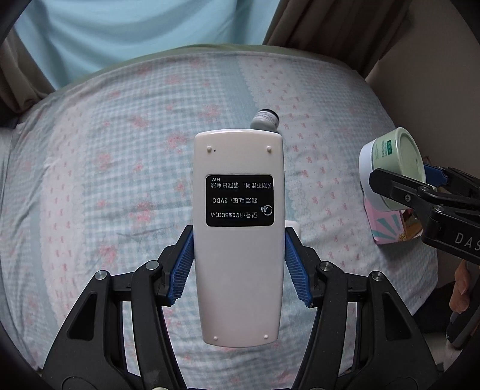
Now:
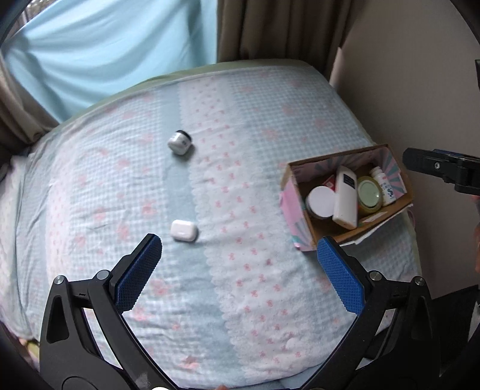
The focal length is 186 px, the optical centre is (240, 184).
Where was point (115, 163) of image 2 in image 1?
[162, 139]
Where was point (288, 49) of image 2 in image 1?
[333, 48]
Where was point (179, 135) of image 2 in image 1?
[269, 114]
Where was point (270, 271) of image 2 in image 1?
[358, 265]
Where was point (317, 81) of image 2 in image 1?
[364, 86]
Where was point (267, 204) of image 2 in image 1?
[353, 201]
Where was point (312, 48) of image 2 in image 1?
[354, 52]
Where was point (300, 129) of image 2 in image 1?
[364, 131]
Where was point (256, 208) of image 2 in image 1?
[347, 205]
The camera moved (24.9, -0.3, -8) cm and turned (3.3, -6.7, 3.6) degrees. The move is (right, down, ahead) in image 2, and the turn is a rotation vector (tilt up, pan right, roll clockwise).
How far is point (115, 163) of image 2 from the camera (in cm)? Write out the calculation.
Same point in image 1: (162, 139)
Lens distortion: too large to triangulate
Depth by eye ~ 45.9 cm
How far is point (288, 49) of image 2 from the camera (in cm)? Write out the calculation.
Same point in image 1: (333, 48)
Lens distortion: too large to triangulate
Depth by eye ~ 69.0 cm
